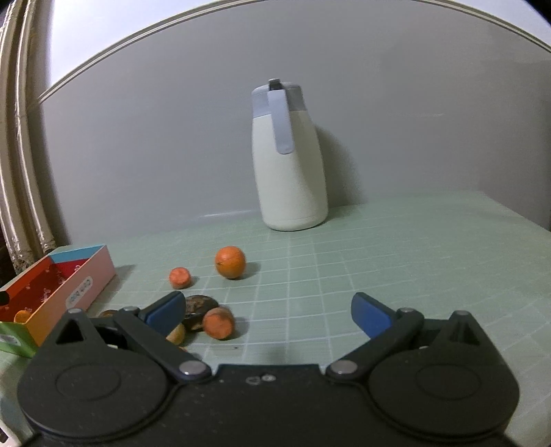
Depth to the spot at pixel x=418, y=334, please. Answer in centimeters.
7.6 cm
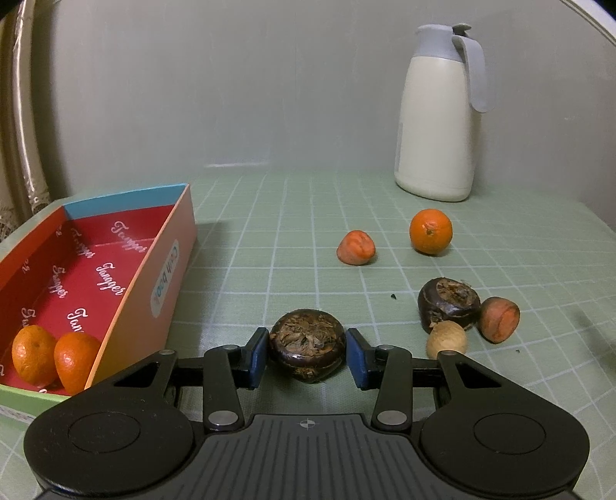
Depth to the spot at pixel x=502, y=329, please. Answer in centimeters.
15.4 cm
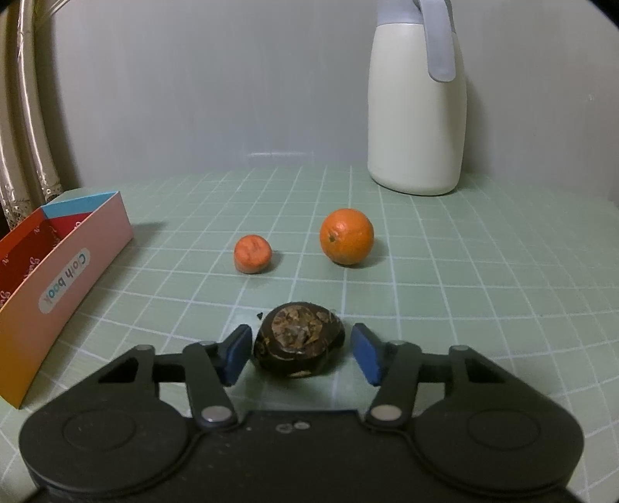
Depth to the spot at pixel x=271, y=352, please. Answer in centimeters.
13.8 cm
